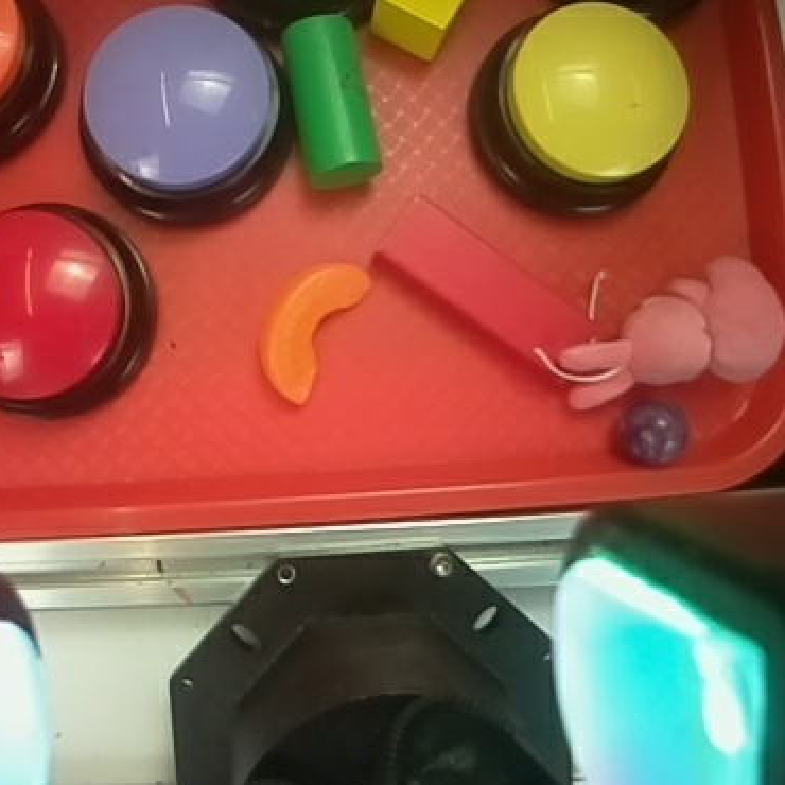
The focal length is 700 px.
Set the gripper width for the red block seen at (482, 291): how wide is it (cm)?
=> ~3.0cm
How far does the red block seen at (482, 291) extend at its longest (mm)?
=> ~85mm
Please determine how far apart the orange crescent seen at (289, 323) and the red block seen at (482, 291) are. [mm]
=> ~78mm
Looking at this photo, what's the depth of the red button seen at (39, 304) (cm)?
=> ~25.5cm
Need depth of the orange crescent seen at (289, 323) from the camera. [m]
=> ~0.277m
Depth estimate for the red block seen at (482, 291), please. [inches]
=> ~11.0in
